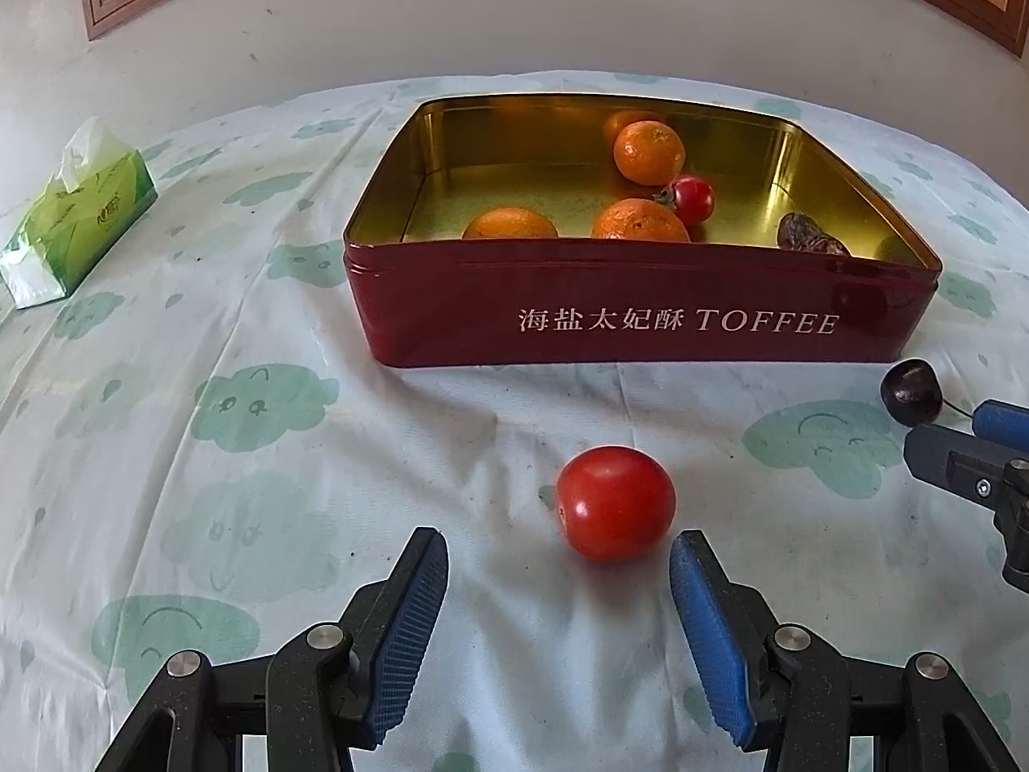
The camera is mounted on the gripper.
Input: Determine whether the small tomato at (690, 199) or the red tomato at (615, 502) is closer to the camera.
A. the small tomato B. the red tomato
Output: B. the red tomato
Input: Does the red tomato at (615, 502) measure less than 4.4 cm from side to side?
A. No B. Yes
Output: B. Yes
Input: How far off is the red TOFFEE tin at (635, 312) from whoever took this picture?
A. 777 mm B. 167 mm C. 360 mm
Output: B. 167 mm
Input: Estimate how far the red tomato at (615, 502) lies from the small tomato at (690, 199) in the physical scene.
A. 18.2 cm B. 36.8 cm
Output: A. 18.2 cm
